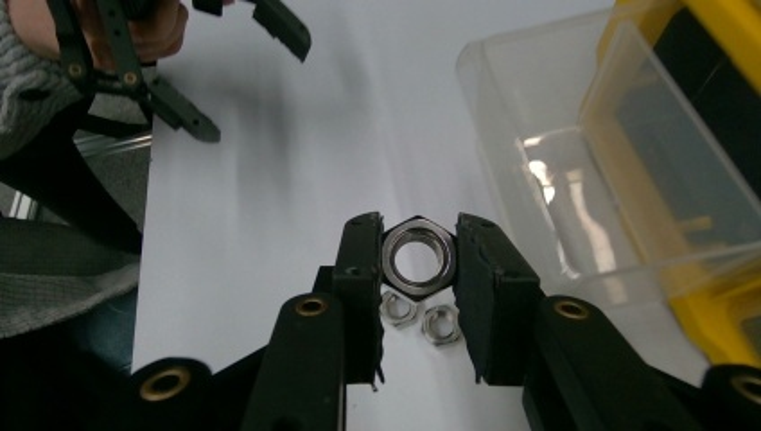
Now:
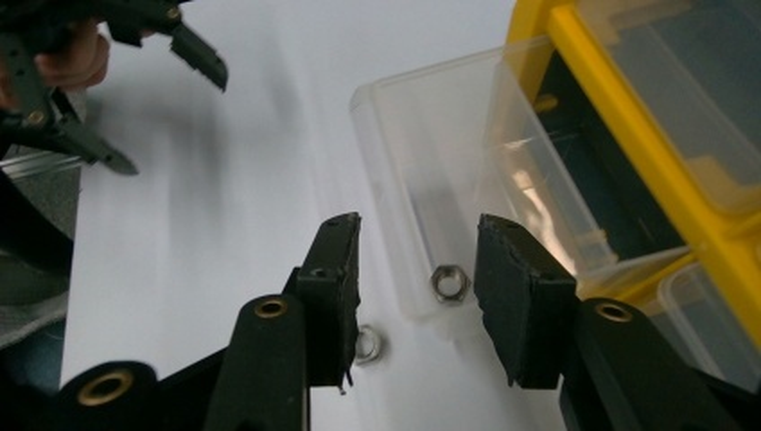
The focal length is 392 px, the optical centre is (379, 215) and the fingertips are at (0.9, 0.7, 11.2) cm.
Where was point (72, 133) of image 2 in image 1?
[162, 96]
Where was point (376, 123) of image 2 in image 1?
[483, 87]
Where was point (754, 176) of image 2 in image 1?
out of view
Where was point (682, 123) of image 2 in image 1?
out of view
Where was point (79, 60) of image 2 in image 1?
[162, 27]
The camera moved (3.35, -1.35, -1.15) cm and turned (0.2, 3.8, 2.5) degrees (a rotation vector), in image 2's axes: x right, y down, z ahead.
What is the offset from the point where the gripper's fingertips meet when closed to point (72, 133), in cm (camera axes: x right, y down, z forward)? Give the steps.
Same point in image 1: (162, 96)
Lens distortion: small
With the camera's turn undone = (162, 96) rotated by (-0.2, -3.8, -2.5) degrees = (122, 103)
Shift in x = 122 - 72 = 50 px
Pixels from centre = 122 - 379 = -257 px
Depth = (focal length · move right - pixels from centre · move ahead) / shift = (392 · 3.35 - (-257) · (-1.15)) / 50 = (1313.2 - 295.55) / 50 = 1017.65 / 50 = 20.4 cm
Right of the camera ≈ -16.2 cm
Down from the camera ≈ -4.3 cm
Offset = (right, down, depth) - fingertips = (-16.2, -4.3, 20.4) - (0.9, 0.7, 11.2) = (-17.1, -5.0, 9.2) cm
Between the fingers? no
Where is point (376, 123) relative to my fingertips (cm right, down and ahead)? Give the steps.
Same point in image 1: (483, 87)
Lens distortion: small
With the camera's turn undone = (483, 87) rotated by (-0.2, -3.8, -2.5) degrees = (450, 87)
Shift in x = 450 - 376 = 74 px
Pixels from centre = 450 - 379 = 71 px
Depth = (focal length · move right - pixels from centre · move ahead) / shift = (392 · 3.35 - 71 · (-1.15)) / 74 = (1313.2 - (-81.65)) / 74 = 1394.85 / 74 = 18.8 cm
Right of the camera = (x - centre x) · depth / focal length = (376 - 379) · 18.8 / 392 = -0.1 cm
Down from the camera = (y - centre y) · depth / focal length = (123 - 215) · 18.8 / 392 = -4.4 cm
Offset = (right, down, depth) - fingertips = (-0.1, -4.4, 18.8) - (0.9, 0.7, 11.2) = (-1.0, -5.1, 7.6) cm
Between the fingers? no
